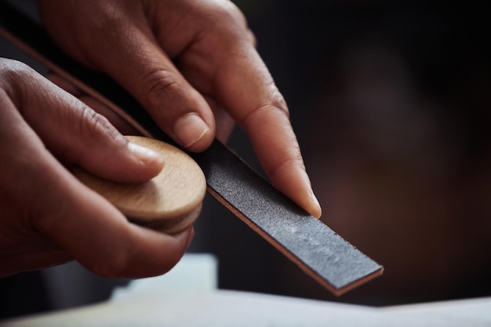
Query: The round wooden block at <157, 193>: how long?
Result: ~5.6 centimeters
Query: How far is the round wooden block at <157, 193> from me, looking through this camera?
Result: ~31.9 centimeters
